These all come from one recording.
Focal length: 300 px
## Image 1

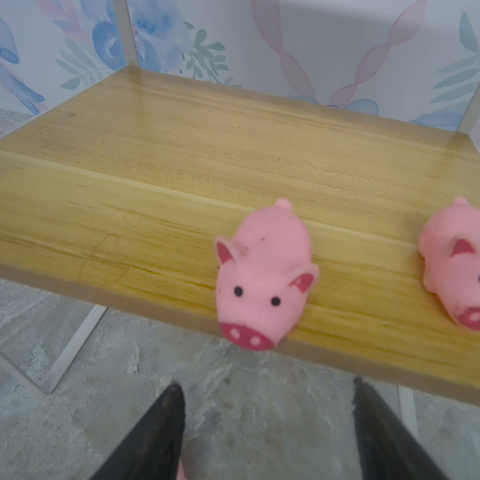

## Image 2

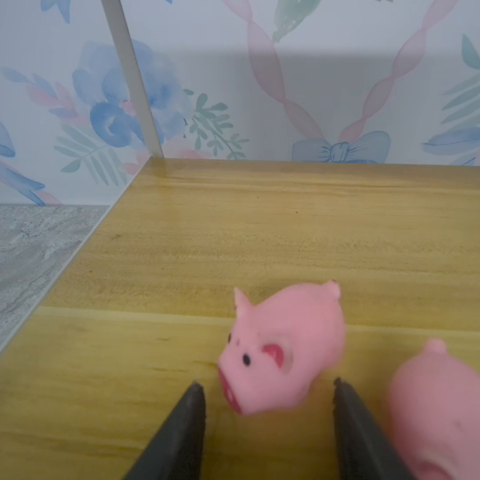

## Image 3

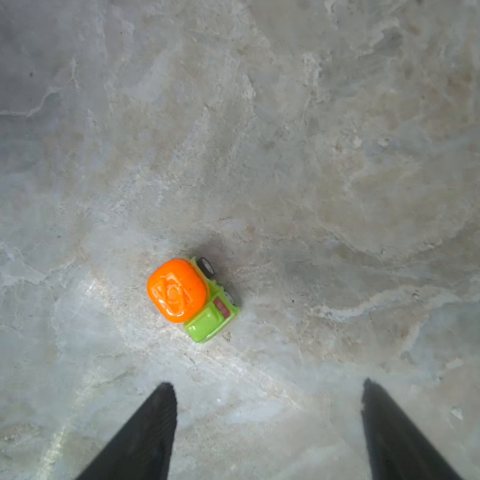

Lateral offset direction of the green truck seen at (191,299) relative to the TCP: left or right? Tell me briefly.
Left.
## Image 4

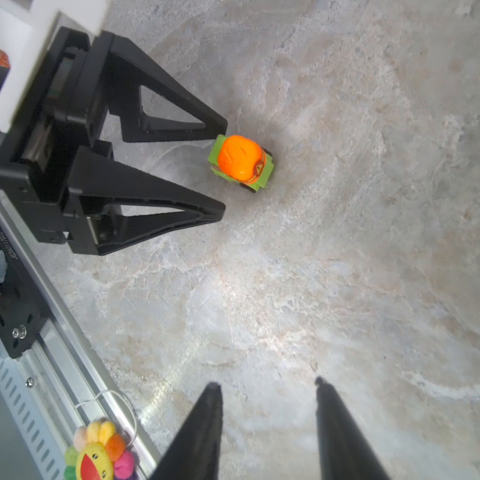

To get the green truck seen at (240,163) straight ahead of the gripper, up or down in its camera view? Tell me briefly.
Go up to aim at the green truck seen at (240,163).
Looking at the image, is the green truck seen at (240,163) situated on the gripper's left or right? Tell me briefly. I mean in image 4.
Should be left.
